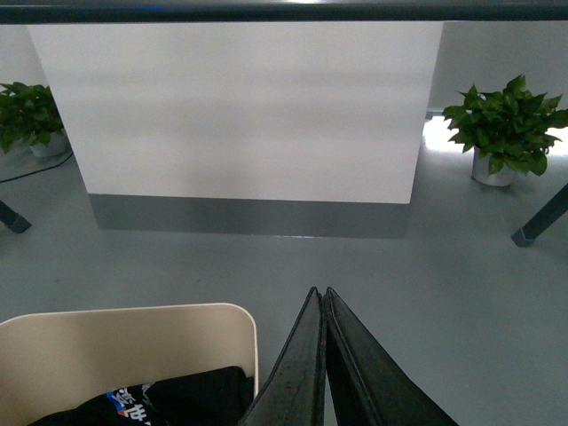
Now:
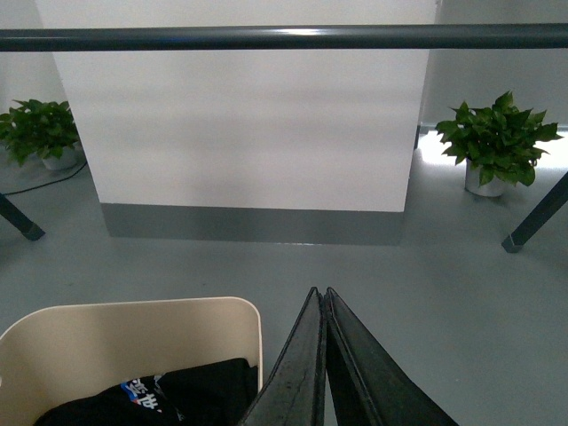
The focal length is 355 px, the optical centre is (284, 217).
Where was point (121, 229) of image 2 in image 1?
[111, 221]
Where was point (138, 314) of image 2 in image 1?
[122, 322]
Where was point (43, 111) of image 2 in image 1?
[29, 95]
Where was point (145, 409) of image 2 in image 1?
[132, 421]
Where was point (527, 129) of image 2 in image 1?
[540, 114]
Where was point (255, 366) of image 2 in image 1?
[250, 376]
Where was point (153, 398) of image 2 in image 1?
[142, 409]
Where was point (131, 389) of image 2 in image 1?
[118, 399]
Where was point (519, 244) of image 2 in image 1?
[531, 238]
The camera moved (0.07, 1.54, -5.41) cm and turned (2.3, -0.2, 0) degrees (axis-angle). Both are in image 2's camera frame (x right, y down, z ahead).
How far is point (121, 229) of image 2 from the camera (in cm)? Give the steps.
In image 1: (111, 221)
Lens distortion: small
Without the rotation = (111, 221) rotated by (-2.3, 0.2, 0) degrees = (112, 235)
Parallax in x = 112 − 121 = -9 px, too small to triangulate
Depth by eye ≈ 106.2 cm
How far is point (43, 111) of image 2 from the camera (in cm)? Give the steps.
In image 1: (29, 95)
Lens distortion: small
Without the rotation = (29, 95) rotated by (-2.3, 0.2, 0) degrees = (34, 111)
Parallax in x = 34 − 43 = -9 px, too small to triangulate
Depth by eye ≈ 137.8 cm
